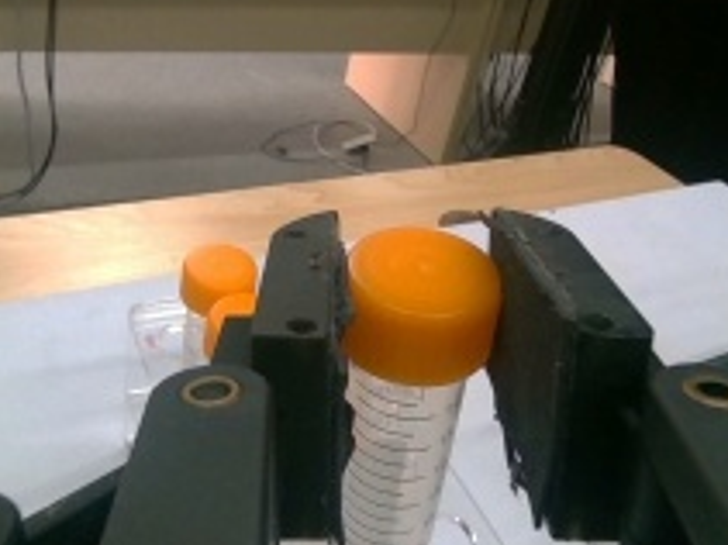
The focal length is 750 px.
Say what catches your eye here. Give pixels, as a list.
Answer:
- clear graduated tube (391, 512)

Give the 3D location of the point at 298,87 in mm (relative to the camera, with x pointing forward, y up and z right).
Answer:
(2337, 578, -208)

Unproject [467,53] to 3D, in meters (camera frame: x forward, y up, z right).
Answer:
(1.838, 0.537, 0.251)

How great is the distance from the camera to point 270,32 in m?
1.59

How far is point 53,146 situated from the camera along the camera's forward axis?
1732mm

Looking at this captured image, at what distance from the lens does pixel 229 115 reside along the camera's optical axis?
82.37 inches

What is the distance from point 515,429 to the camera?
9.3 centimetres

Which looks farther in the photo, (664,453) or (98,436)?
(98,436)

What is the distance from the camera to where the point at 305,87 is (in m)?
2.35

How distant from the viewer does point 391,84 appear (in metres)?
2.20

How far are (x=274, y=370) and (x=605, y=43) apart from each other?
1.60 meters

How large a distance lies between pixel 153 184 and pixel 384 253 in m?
1.69

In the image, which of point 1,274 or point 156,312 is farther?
point 1,274

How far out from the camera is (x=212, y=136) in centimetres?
196.8

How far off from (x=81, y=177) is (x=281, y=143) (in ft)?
1.80

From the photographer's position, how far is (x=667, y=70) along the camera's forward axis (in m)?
1.41

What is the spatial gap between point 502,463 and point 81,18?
4.395 ft

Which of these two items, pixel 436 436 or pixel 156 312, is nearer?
pixel 436 436
